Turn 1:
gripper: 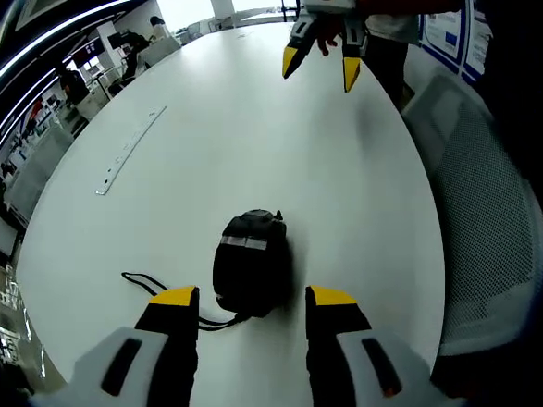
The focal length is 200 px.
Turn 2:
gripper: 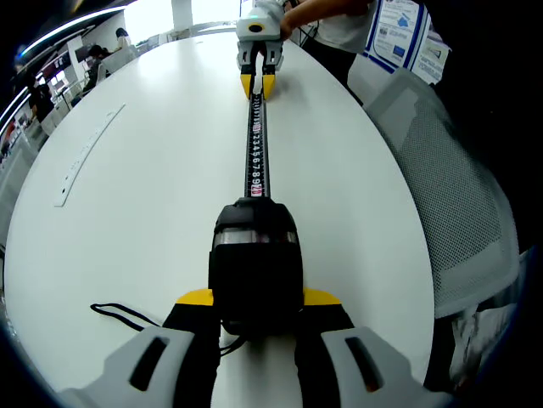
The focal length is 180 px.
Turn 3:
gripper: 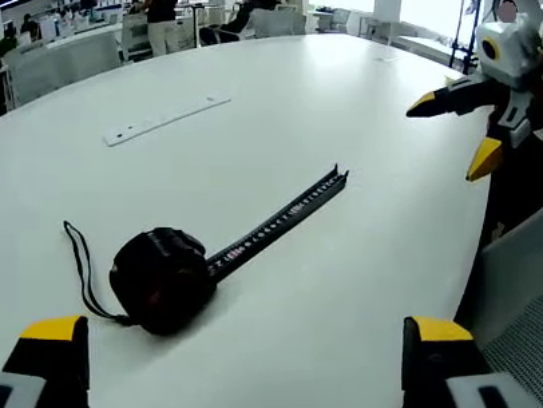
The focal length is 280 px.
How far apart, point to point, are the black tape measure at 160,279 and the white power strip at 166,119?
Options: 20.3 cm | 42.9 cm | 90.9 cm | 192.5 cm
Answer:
42.9 cm
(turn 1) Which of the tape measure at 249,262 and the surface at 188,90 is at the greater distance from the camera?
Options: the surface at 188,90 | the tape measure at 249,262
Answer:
the surface at 188,90
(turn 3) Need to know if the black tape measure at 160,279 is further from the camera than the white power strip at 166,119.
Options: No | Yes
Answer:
No
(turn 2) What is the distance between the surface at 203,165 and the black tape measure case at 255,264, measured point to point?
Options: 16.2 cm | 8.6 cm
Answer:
16.2 cm
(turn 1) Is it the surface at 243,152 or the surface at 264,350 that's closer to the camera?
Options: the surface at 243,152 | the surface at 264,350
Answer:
the surface at 264,350
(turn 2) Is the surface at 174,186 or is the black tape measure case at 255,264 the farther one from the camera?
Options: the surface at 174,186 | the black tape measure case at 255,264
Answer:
the surface at 174,186
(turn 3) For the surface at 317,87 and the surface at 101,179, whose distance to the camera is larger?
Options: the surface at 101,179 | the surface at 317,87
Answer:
the surface at 317,87
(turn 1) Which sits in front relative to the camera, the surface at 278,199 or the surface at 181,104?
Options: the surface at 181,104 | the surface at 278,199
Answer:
the surface at 278,199
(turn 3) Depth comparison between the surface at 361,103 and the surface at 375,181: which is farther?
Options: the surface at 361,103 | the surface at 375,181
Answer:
the surface at 361,103
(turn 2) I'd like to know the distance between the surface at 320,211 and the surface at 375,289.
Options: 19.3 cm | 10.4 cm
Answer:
10.4 cm
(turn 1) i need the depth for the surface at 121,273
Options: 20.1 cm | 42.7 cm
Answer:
20.1 cm
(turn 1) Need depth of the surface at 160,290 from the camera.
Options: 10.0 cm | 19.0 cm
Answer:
19.0 cm
